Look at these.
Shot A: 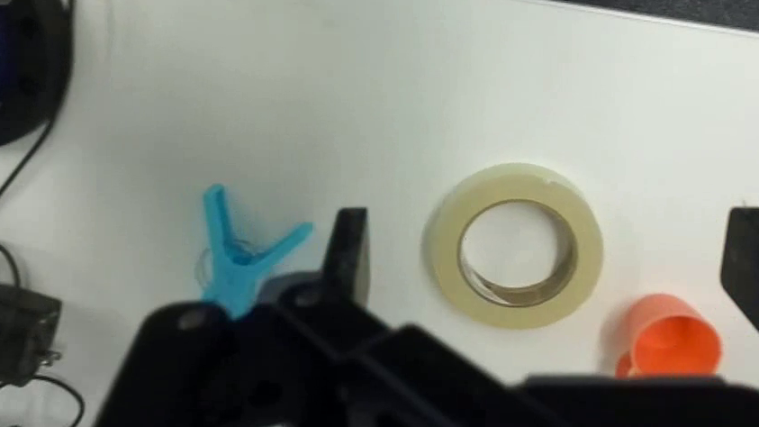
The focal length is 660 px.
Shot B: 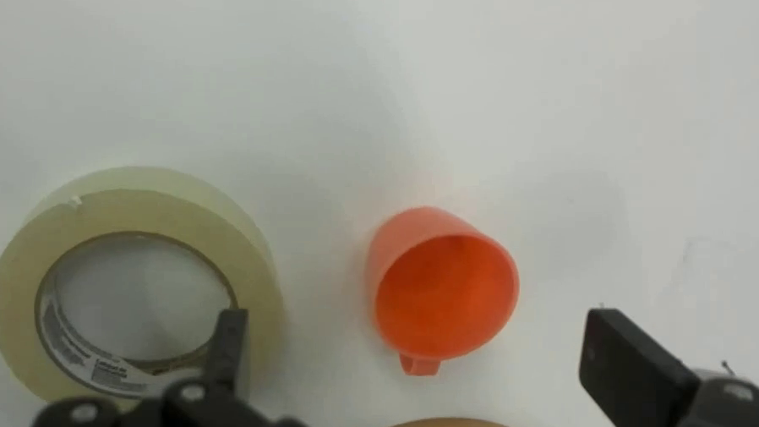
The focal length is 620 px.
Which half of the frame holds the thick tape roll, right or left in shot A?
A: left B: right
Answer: B
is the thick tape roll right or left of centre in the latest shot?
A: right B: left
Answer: B
